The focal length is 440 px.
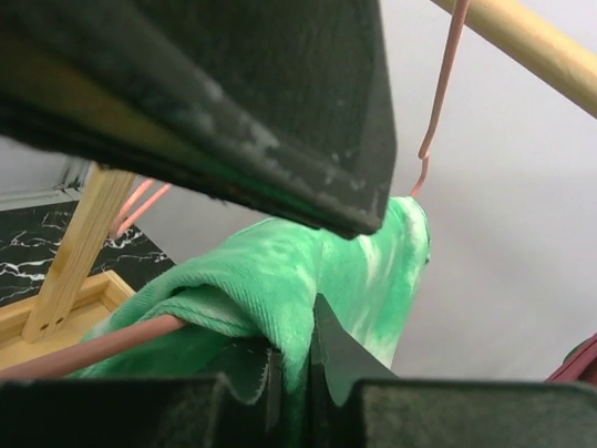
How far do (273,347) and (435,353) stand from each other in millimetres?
620

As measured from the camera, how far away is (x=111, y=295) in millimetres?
622

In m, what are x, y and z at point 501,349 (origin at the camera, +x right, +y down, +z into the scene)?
(0.292, 0.181, 0.611)

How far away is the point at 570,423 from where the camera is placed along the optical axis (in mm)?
31

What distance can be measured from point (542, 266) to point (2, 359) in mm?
677

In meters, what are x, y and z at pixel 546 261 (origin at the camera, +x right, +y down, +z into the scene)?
(0.329, 0.049, 0.568)

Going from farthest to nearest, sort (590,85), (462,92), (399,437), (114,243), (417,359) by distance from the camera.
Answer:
(114,243) > (417,359) > (462,92) > (590,85) > (399,437)

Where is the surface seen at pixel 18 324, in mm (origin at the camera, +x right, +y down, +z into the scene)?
(-329, 118, 501)

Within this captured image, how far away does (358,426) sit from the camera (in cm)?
3.1

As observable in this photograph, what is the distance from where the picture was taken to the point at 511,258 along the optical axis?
58.5 cm

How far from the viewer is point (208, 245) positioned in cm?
78.4

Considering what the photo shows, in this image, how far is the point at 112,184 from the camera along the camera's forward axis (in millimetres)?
442

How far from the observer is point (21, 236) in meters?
0.654

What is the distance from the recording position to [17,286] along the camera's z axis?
1.904ft

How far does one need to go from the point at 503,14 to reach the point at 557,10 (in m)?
0.290

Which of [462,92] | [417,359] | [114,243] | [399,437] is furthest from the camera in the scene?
[114,243]

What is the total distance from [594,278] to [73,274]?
0.644m

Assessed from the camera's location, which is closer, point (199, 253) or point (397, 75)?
point (397, 75)

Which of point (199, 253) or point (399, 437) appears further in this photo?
point (199, 253)

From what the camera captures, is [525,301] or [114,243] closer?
[525,301]

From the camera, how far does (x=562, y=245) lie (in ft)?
1.825

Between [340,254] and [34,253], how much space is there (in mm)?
629

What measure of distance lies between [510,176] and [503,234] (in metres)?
0.078
